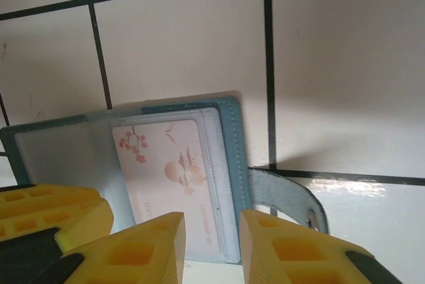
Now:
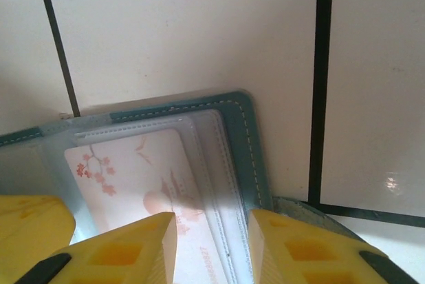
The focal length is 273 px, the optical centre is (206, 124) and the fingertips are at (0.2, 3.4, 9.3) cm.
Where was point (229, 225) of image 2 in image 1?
[219, 189]
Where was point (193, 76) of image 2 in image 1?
[192, 86]
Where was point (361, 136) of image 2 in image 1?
[297, 122]
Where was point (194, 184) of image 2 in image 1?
[201, 158]
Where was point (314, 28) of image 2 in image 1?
[265, 56]
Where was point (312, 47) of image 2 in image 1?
[264, 67]
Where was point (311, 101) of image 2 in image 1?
[267, 101]
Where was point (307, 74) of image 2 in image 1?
[264, 84]
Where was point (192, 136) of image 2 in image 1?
[198, 125]
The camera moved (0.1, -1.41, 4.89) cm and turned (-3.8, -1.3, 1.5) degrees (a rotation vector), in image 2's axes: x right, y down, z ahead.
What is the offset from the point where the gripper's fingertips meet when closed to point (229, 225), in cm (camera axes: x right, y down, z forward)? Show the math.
Same point in image 1: (219, 189)
Lens distortion: small
Without the rotation = (219, 189) rotated by (3.8, 1.3, -1.5) degrees = (226, 170)
Disparity in y = 170 − 225 = -55 px
Pixels from centre = 170 − 124 = 46 px
Depth = (focal length × move down − pixels from centre × move ahead) ÷ disparity = (273 × (-1.41) − 46 × 4.89) ÷ (-55) = (-384.93 − 224.94) ÷ (-55) = -609.87 ÷ (-55) = 11.1 cm
Right of the camera = (x − centre x) × depth ÷ focal length = (229 − 206) × 11.1 ÷ 273 = 0.9 cm
Down from the camera = (y − centre y) × depth ÷ focal length = (225 − 124) × 11.1 ÷ 273 = 4.1 cm
Offset = (right, down, depth) − fingertips = (0.9, 4.1, 11.1) − (0.2, 3.4, 9.3) = (0.7, 0.7, 1.8) cm
Between the fingers? maybe
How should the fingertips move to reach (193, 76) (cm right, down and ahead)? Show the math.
Same point in image 1: (192, 86)
Lens distortion: small
Without the rotation = (192, 86) rotated by (3.8, 1.3, -1.5) degrees = (197, 68)
Disparity in y = 68 − 76 = -8 px, too small to triangulate
Depth by eye ≈ 9.4 cm
Right of the camera = (x − centre x) × depth ÷ focal length = (193 − 206) × 9.4 ÷ 273 = -0.4 cm
Down from the camera = (y − centre y) × depth ÷ focal length = (76 − 124) × 9.4 ÷ 273 = -1.7 cm
Offset = (right, down, depth) − fingertips = (-0.4, -1.7, 9.4) − (0.2, 3.4, 9.3) = (-0.6, -5.1, 0.1) cm
Between the fingers? no
